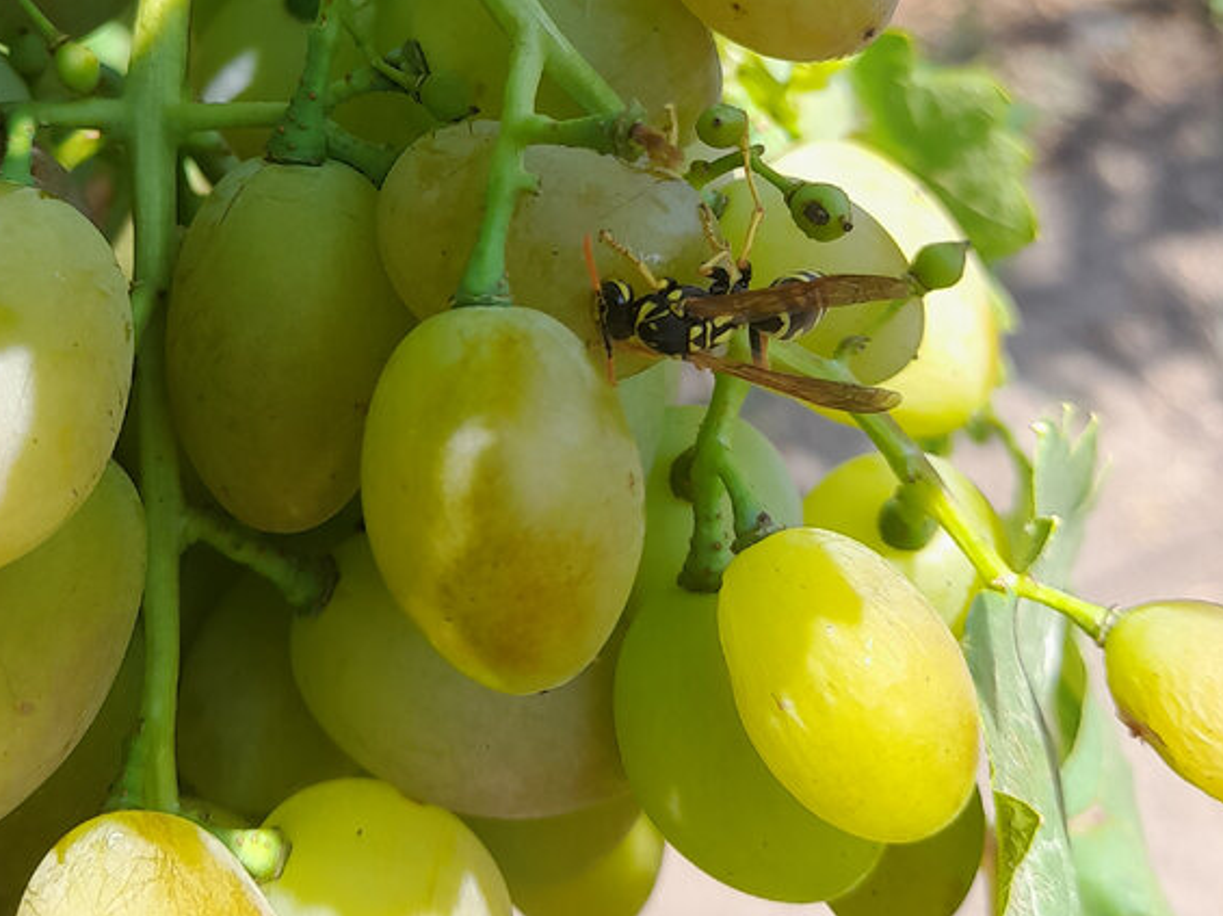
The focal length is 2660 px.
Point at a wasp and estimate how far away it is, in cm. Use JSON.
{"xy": [739, 315], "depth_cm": 15.6}
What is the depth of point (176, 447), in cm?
18.1
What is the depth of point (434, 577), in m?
0.159
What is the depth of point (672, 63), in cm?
18.3
